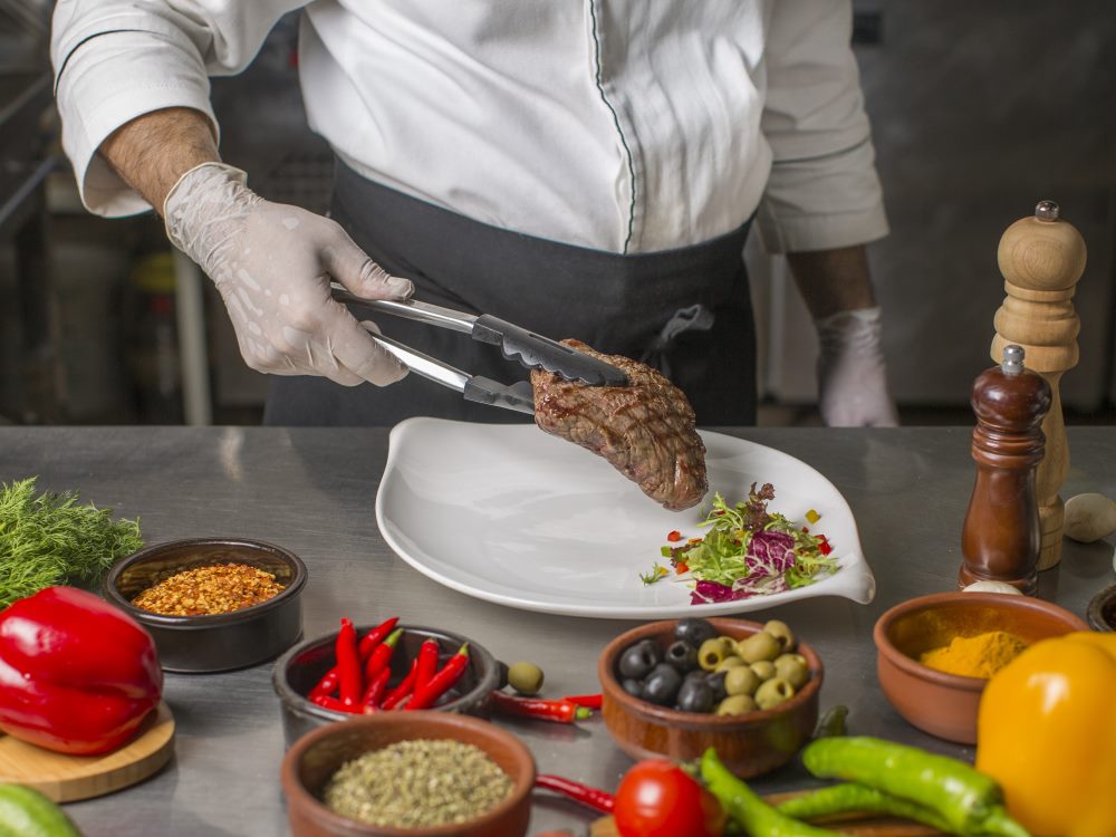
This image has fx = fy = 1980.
> Tell me the width of the latex glove at 281,277 in the real world.
I'd put it at 10 cm.
> Would a 3 cm slot accommodate the wooden pepper mill at 1045,335 widthwise? (Y/N)
N
> What's the z-distance of the white ceramic plate at 577,519 from the camera?
The camera is 134 cm from the white ceramic plate at 577,519.
> What's the 3D distance the latex glove at 281,277 to the metal tongs at 496,336?
The distance is about 16 cm.
> What's the real length of the white ceramic plate at 577,519, longest dimension?
I'd put the white ceramic plate at 577,519 at 33 cm.
> Between the dark wood pepper grinder at 1004,475 and the white ceramic plate at 577,519, what's the distance?
31 cm
> Give an estimate of the overall length of the dark ceramic bowl at 323,658.
It comes to about 12 cm.
> How far into the scene is the dark ceramic bowl at 323,658, counting from the camera?
108 cm or so.
